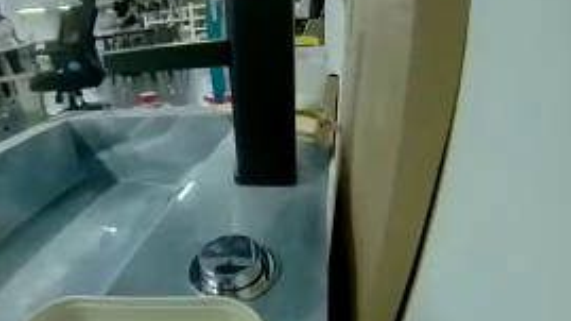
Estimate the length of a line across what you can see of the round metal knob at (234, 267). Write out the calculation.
True size ≈ 3.7 cm
Opposite edges: (230, 296), (239, 235)
Size in the image = sqrt((239 - 230)^2 + (296 - 235)^2) = 62 px
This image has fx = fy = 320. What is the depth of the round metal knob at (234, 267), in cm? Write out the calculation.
Distance = focal length * true size / size in the image = 320 * 3.7 / 62 = 19.1 cm
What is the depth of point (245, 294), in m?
0.169
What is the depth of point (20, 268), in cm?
34.7
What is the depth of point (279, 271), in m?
0.185
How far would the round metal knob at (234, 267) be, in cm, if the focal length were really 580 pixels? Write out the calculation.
Distance = focal length * true size / size in the image = 580 * 3.7 / 62 = 34.6 cm
